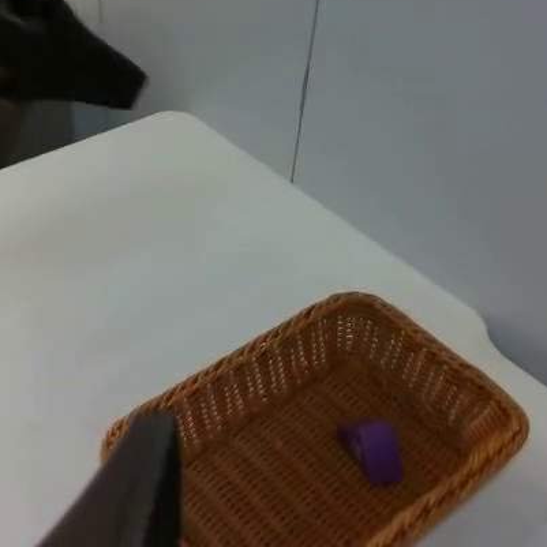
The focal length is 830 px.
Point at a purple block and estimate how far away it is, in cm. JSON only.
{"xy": [370, 441], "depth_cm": 65.9}
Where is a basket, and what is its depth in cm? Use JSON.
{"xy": [269, 475], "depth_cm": 65.8}
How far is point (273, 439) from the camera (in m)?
0.684
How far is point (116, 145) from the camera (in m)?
1.029
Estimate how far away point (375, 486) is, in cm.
65.7
